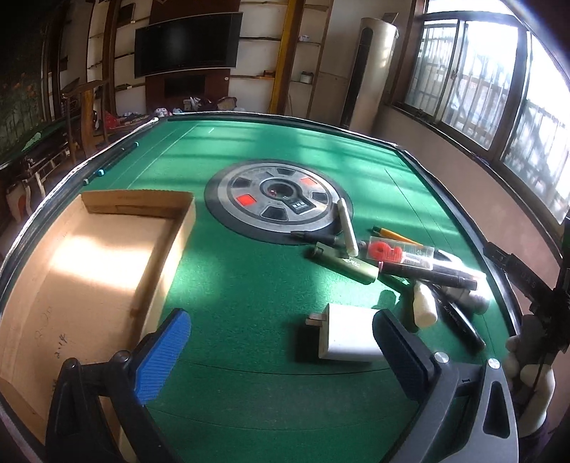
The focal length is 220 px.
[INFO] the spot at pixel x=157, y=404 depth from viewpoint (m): 0.117
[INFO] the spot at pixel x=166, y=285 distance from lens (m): 0.180
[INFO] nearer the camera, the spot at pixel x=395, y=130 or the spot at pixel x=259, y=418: spot at pixel x=259, y=418
